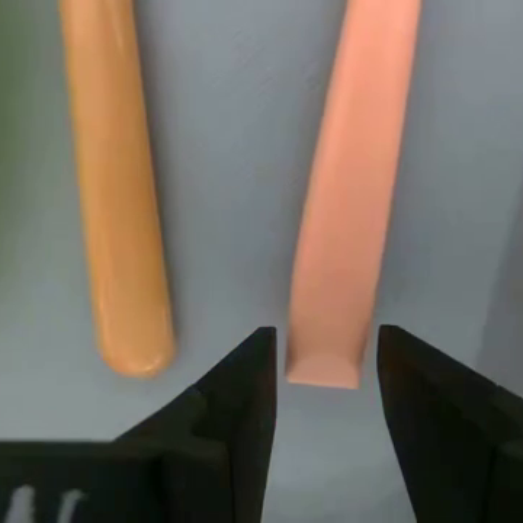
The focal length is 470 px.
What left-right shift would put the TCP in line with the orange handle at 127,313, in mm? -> 49 millimeters to the left
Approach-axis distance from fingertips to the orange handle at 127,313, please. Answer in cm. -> 1.0 centimeters
